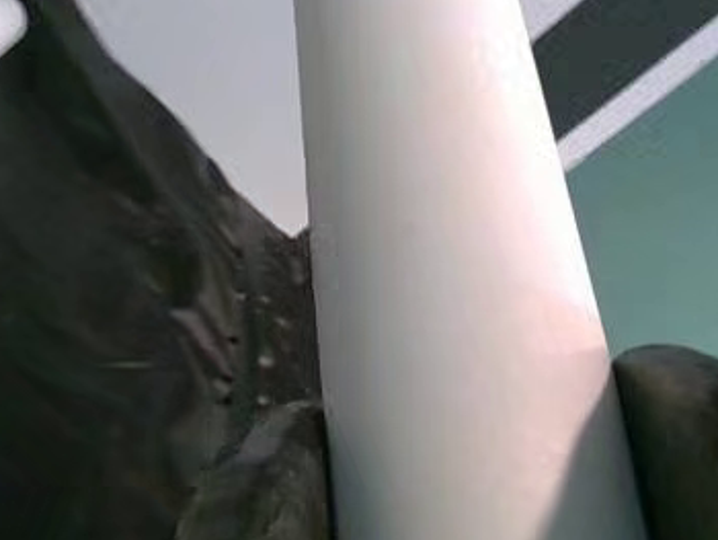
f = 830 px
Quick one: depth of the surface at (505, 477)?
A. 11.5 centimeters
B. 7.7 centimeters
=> B
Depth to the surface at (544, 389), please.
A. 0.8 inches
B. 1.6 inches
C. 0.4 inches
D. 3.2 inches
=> D
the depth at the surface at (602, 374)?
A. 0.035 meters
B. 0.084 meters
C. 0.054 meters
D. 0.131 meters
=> B
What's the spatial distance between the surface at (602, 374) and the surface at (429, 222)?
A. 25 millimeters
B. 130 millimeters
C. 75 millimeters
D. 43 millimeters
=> A
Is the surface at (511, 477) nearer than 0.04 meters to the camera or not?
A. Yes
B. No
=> B
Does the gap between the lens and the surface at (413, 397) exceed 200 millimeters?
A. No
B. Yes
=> A
